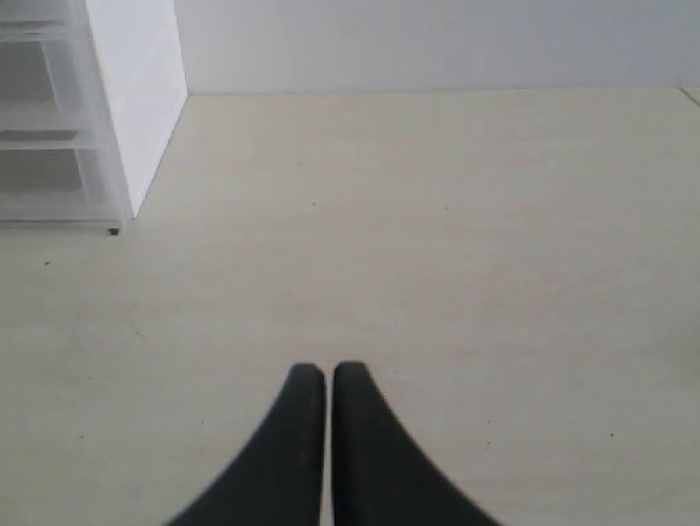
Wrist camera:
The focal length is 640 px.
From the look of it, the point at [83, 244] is 0.458 metres from the camera.
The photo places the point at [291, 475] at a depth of 0.080 metres.
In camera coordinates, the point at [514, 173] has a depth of 0.539 metres.
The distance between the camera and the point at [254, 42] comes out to 0.628 metres.
